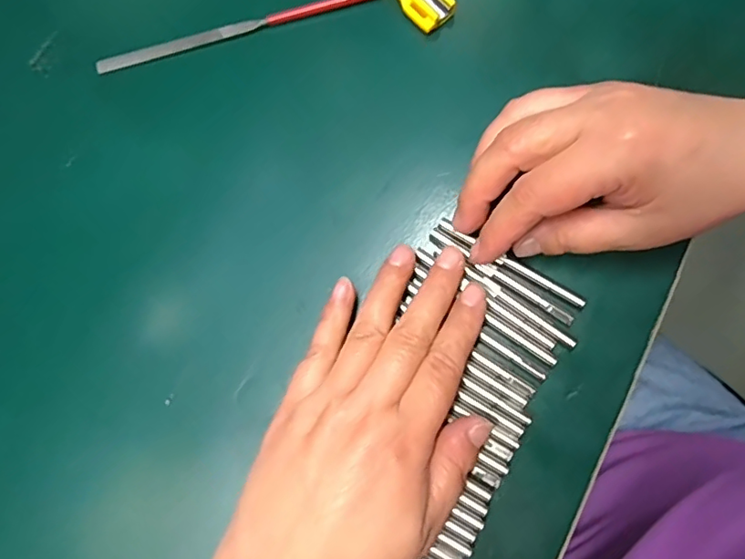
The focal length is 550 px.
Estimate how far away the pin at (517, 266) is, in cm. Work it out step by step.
Endpoints: (438, 224), (579, 308)
Real size ≈ 7.9 cm
Size in pixels = √((579 - 438)² + (308 - 224)²) = 164 px
Distance from the camera = focal length · real size / size in pixels = 550 · 7.9 / 164 = 26.5 cm
